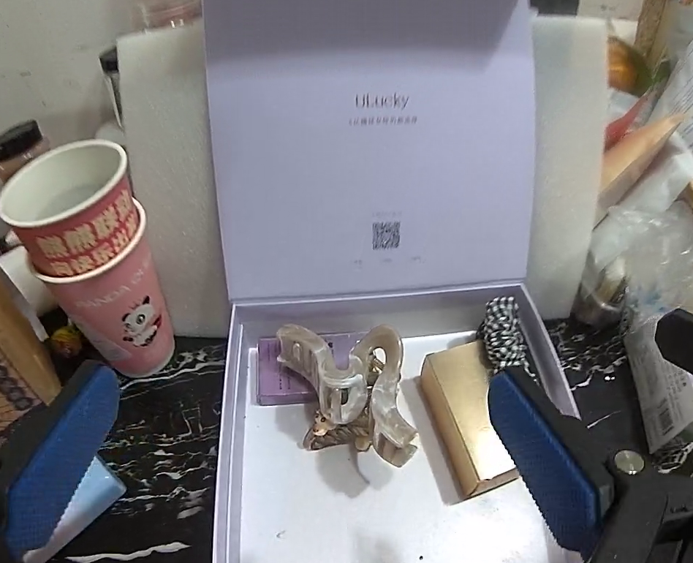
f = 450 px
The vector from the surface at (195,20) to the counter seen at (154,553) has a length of 36cm.
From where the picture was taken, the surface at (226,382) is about 28cm away.
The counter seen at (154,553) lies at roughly 24cm from the camera.
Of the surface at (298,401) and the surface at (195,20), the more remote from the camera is the surface at (298,401).
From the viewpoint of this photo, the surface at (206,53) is 25cm away.
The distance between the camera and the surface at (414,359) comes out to 35cm.
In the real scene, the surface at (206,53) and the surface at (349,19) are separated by 9cm, point to point.
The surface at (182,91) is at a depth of 26cm.
